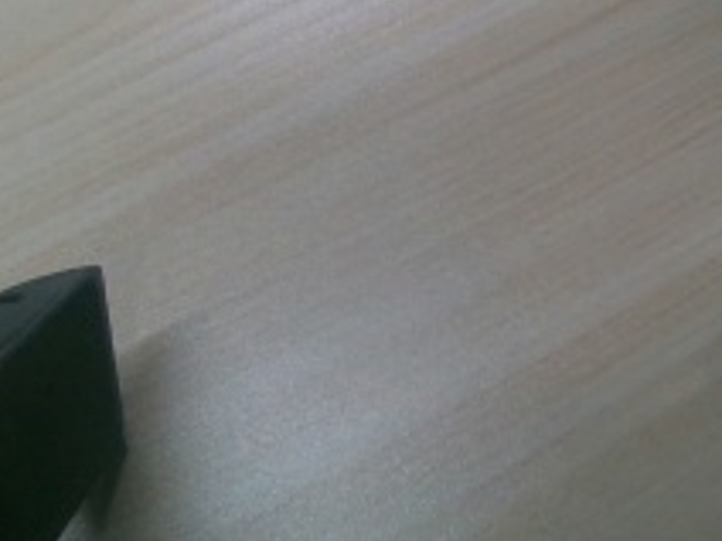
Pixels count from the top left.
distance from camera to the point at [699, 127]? Seen from the camera, the point at [699, 127] lies at a depth of 121 mm.
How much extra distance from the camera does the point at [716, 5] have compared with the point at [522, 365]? Compared with the point at [522, 365], the point at [716, 5] is farther from the lens by 26 mm.
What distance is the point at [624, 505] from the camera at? Relative to the camera, the point at [624, 505] sits at a depth of 98 mm.
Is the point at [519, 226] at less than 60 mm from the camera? No
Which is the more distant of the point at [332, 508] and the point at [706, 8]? Seen from the camera, of the point at [332, 508] and the point at [706, 8] the further one is the point at [706, 8].
